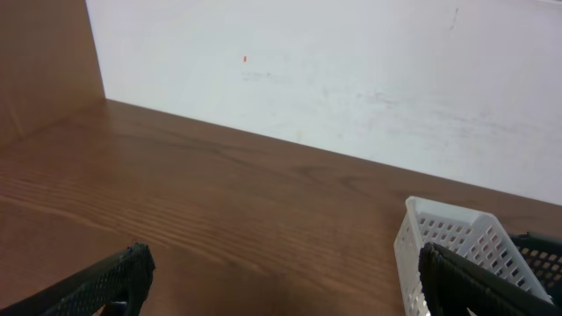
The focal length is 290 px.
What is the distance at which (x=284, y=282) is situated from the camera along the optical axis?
366mm

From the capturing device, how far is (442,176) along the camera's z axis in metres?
0.639

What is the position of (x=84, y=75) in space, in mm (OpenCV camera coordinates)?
(-444, -187, 631)

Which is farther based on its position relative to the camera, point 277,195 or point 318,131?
point 318,131

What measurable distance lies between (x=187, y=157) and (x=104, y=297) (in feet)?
1.666

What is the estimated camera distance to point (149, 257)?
9.6 cm

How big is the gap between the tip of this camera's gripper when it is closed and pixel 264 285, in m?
0.291

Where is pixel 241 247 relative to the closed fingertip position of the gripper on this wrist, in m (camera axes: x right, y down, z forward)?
(-0.058, 0.092, 0.305)

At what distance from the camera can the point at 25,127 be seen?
53.3 centimetres

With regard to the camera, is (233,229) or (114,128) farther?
(114,128)

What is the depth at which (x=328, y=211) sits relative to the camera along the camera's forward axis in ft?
1.602

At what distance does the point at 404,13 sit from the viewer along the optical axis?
497mm

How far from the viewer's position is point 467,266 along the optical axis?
0.244 ft

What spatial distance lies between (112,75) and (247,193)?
0.463m

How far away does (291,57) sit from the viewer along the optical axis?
1.876 ft

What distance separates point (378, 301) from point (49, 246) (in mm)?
422

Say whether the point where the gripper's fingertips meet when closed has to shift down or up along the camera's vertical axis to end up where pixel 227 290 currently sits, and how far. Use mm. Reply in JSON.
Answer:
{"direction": "down", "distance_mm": 127}

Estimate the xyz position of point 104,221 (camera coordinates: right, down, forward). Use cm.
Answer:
(-25.4, 8.9, 40.1)

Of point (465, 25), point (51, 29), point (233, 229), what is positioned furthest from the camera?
point (51, 29)

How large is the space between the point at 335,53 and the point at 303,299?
1.427ft

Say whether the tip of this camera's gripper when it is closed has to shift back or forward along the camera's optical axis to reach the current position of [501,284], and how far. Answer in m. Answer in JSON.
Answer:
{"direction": "back", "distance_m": 0.030}

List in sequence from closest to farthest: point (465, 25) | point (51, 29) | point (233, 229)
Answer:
1. point (233, 229)
2. point (465, 25)
3. point (51, 29)

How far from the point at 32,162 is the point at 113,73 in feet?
0.929

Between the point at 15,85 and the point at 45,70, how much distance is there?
61mm

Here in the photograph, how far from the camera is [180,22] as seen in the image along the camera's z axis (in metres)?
0.578

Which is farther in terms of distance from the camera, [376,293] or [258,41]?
[258,41]

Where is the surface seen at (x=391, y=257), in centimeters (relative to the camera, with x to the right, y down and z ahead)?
(16.2, 14.9, 42.6)
